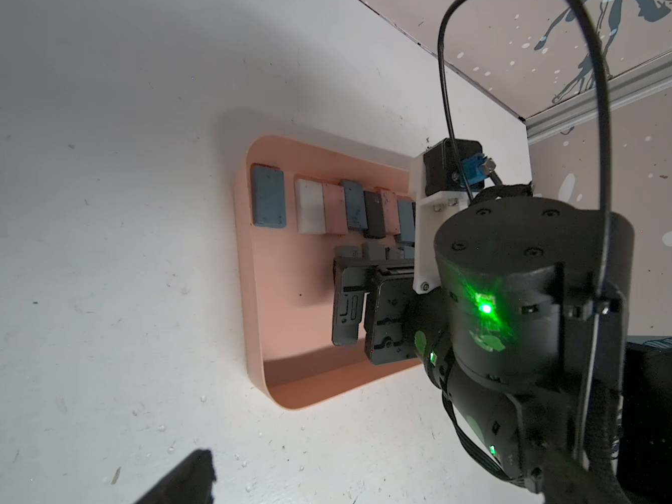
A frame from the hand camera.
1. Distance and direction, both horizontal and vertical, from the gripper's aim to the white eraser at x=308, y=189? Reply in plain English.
The horizontal and vertical correction to target the white eraser at x=308, y=189 is 2.3 inches left and 0.5 inches up.
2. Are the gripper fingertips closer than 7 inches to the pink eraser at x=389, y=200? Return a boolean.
False
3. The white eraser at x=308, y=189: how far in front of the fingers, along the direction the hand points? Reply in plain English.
Along where the gripper points, the separation between its tips and the white eraser at x=308, y=189 is 9.2 inches.
